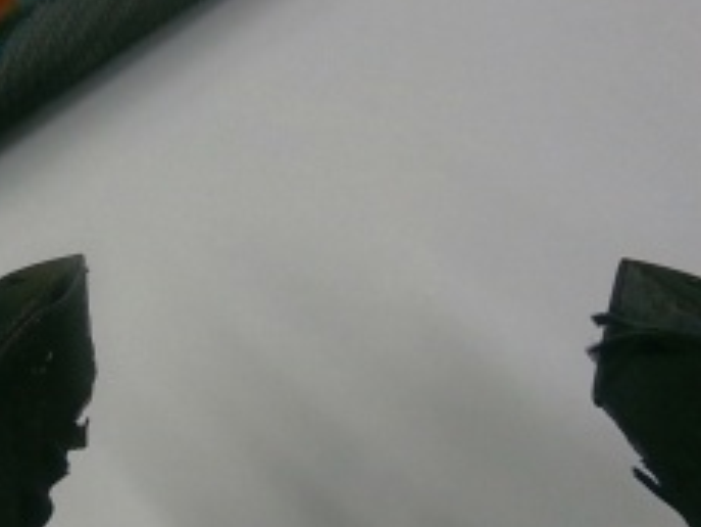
When you look at this picture and think about how far things are from the camera, which would you say is nearer, the spot at pixel (x=653, y=142) or the spot at pixel (x=641, y=445)? The spot at pixel (x=641, y=445)
What is the distance between the camera and the spot at pixel (x=341, y=219)? 0.272 m
Is the spot at pixel (x=436, y=347) farther from the camera than the spot at pixel (x=583, y=68)? True or false? False
Depth to the spot at pixel (x=665, y=430), please. 0.085 m
Depth reading at the spot at pixel (x=1, y=68)? 0.309 m
Estimate how far the spot at pixel (x=436, y=347) lies from the spot at pixel (x=641, y=445) in the physical scene. 0.146 m
